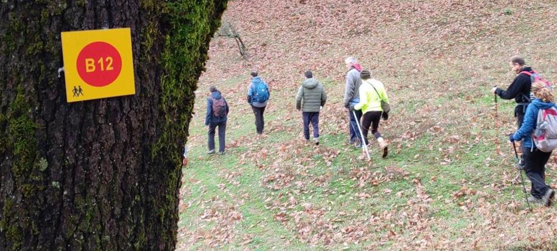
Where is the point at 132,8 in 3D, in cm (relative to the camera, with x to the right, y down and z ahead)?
(-47, -38, 180)

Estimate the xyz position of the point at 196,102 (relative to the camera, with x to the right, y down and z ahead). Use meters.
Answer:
(-2.78, -0.81, 19.02)

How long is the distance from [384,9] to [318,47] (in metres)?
4.00

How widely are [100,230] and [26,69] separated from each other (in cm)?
57

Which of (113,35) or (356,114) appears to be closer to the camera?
(113,35)

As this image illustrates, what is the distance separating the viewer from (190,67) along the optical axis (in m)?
2.00

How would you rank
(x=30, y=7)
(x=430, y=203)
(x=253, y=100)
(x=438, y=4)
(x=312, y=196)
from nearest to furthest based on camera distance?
(x=30, y=7), (x=430, y=203), (x=312, y=196), (x=253, y=100), (x=438, y=4)

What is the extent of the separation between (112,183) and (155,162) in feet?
0.53

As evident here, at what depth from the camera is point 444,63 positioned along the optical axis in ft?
52.5

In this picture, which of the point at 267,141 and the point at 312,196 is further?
the point at 267,141

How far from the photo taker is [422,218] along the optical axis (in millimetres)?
7211

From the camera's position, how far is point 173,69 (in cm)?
195

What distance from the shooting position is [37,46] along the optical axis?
172 centimetres

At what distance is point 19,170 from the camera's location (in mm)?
1785

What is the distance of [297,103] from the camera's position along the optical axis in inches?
438

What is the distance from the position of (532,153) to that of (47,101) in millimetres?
6043

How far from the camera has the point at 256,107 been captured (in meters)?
12.4

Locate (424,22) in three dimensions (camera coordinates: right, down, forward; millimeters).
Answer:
(5654, -3960, 20365)

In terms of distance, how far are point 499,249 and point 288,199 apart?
4.93 meters

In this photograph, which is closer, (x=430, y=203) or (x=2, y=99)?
(x=2, y=99)

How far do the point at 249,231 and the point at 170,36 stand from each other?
685cm

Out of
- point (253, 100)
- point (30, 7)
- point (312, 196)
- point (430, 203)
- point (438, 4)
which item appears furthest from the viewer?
point (438, 4)

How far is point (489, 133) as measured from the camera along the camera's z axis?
31.1ft
